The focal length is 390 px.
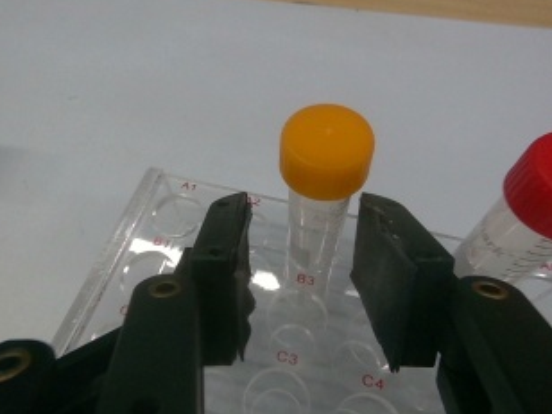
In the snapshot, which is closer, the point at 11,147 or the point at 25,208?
the point at 25,208

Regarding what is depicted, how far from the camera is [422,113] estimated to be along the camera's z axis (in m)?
0.258

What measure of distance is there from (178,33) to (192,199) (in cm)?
22.3

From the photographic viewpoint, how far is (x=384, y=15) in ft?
1.051

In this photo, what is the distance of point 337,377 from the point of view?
6.47 inches

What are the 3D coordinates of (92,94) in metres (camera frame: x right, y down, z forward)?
(-0.130, -0.080, 0.270)

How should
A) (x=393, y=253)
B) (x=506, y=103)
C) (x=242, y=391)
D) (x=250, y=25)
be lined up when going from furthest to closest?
(x=250, y=25) → (x=506, y=103) → (x=242, y=391) → (x=393, y=253)

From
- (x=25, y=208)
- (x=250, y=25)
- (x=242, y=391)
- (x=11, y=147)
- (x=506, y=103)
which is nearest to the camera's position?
(x=242, y=391)

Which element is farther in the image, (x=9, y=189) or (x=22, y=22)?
(x=22, y=22)

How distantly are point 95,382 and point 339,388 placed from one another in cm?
12.4

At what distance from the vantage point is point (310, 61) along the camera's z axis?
0.288 m

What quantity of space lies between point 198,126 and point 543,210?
21.3 cm

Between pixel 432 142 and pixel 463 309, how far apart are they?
0.199m

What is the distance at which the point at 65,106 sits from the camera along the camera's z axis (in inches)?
10.35

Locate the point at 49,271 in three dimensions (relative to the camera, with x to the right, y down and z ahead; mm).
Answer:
(-117, 33, 197)

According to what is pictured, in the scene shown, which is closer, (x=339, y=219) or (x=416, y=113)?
(x=339, y=219)

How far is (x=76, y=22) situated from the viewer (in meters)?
0.317

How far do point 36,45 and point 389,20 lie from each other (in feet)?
0.928

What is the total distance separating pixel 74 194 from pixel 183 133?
0.075 m

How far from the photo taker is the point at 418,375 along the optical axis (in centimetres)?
16.5

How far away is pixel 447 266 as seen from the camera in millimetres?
73

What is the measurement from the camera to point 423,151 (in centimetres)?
24.1

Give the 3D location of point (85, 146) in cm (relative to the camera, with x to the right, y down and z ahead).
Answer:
(-12.2, -3.9, 24.4)
